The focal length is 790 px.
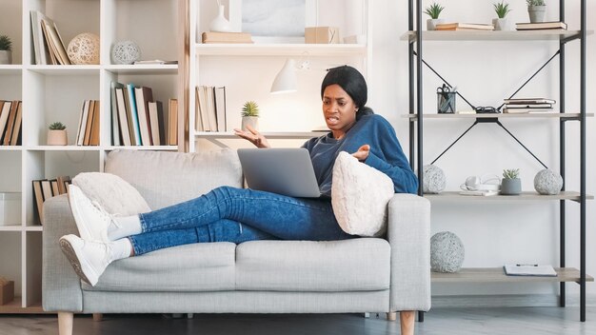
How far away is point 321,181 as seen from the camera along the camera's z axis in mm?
3541

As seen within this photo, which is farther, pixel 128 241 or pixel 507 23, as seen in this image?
pixel 507 23

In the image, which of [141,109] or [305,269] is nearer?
[305,269]

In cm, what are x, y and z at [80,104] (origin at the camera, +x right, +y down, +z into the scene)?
(-117, -34, 423)

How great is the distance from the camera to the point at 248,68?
167 inches

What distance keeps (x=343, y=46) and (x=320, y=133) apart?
0.45m

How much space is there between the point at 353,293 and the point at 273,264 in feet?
1.08

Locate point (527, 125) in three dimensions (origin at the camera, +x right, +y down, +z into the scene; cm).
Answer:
(123, -23, 421)

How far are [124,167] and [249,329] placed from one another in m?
0.93

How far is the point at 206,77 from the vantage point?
13.9 feet

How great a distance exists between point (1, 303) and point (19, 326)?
0.32m

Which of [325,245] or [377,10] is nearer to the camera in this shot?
[325,245]

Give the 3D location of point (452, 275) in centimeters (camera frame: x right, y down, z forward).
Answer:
(75, 53, 384)

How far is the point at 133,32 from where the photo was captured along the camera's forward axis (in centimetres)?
420

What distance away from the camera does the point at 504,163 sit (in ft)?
13.9

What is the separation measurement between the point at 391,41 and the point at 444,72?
327 millimetres

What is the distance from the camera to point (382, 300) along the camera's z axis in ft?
9.93

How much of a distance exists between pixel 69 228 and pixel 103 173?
0.31 m

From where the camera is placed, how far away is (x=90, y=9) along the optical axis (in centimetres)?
421

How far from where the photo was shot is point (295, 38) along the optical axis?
13.5 feet

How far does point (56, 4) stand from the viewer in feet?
13.8
